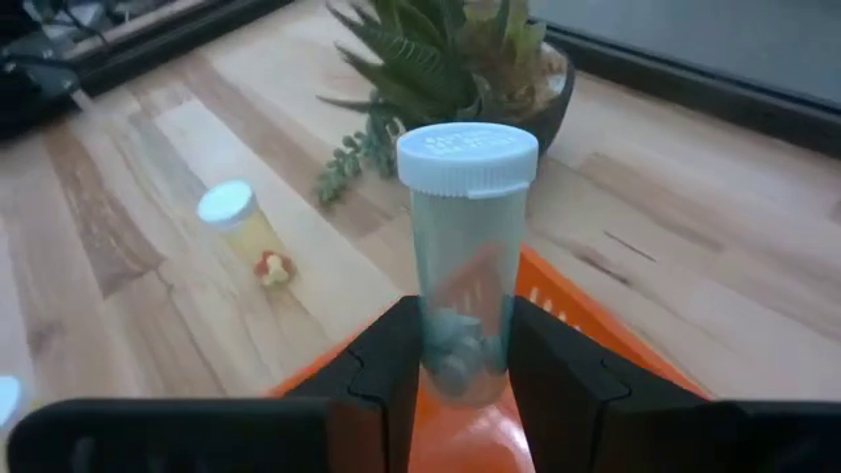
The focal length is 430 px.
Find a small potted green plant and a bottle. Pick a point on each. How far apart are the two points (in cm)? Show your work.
Small potted green plant: pixel (468, 67), depth ≈ 19.3 cm
Bottle: pixel (465, 162), depth ≈ 7.2 cm
Difference across the image ≈ 6.6 cm
Depth difference = 19.3 - 7.2 = 12.1 cm
Distance = √(difference across the image² + depth difference²) = √(6.6² + 12.1²) = 13.8 cm
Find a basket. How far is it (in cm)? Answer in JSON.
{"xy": [465, 439], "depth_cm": 17.3}
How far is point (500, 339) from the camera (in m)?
0.095
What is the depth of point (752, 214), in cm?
22.3
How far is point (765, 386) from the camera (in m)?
0.170
